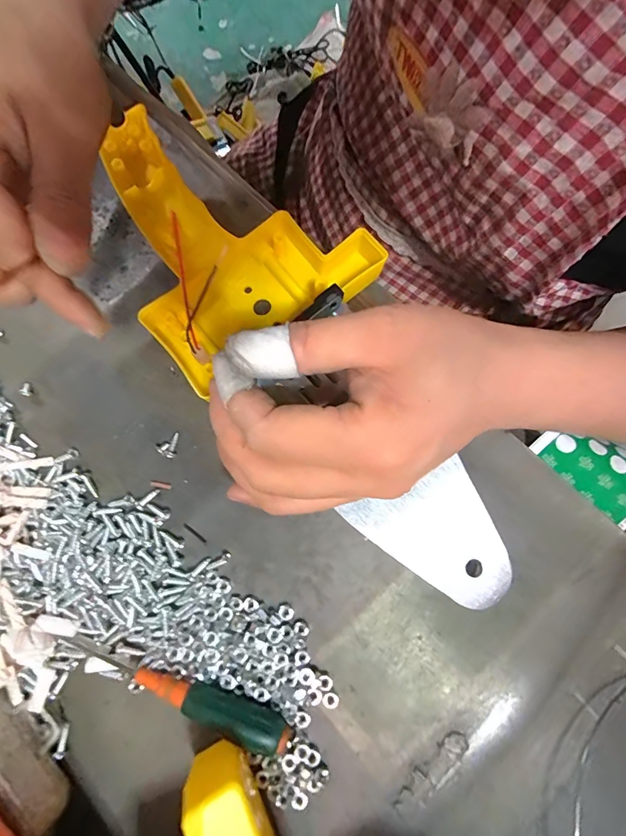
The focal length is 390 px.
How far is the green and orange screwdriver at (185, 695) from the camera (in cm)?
18.2
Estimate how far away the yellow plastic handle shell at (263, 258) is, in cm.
22.3
